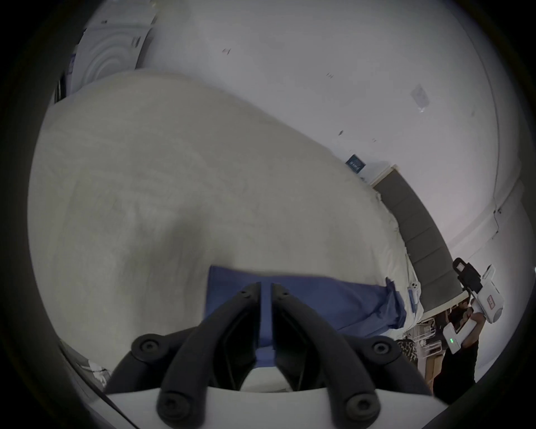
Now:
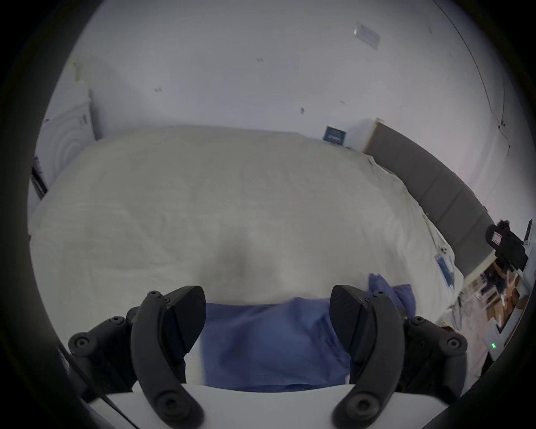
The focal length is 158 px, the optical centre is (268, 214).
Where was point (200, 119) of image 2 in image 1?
[252, 97]
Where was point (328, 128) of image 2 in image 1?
[353, 156]
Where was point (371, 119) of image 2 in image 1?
[390, 163]
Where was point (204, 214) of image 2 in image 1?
[280, 192]
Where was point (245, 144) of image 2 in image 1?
[295, 142]
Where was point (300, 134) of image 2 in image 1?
[330, 151]
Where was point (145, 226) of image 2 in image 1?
[225, 180]
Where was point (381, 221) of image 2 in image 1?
[380, 246]
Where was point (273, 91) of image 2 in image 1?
[326, 105]
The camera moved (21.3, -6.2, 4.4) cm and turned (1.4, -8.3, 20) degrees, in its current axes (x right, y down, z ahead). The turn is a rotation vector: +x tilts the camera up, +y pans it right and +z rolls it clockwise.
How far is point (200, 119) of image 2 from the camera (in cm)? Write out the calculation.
Match in image 1: (252, 97)
Lens distortion: too large to triangulate
Depth by eye ~ 85.7 cm
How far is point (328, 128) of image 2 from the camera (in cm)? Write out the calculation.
Match in image 1: (353, 156)
Lens distortion: too large to triangulate
Depth by eye ~ 101.2 cm
